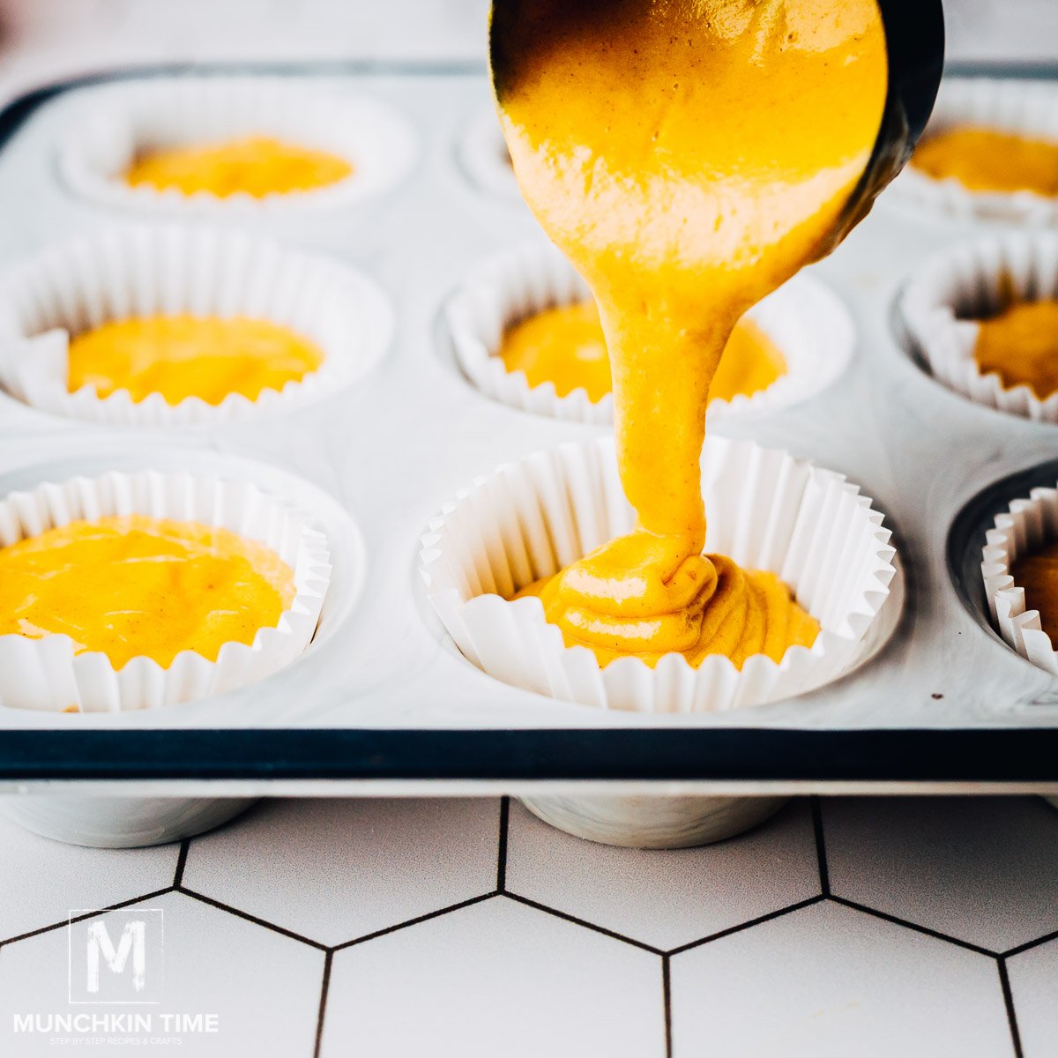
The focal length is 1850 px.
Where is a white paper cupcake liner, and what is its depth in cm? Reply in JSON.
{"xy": [596, 510], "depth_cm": 29.2}
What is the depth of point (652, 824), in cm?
27.3
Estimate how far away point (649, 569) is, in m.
0.26
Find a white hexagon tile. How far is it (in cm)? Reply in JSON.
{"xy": [348, 862], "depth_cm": 27.6}
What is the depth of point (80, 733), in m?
0.24
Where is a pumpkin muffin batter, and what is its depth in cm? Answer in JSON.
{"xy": [588, 361], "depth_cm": 32.8}
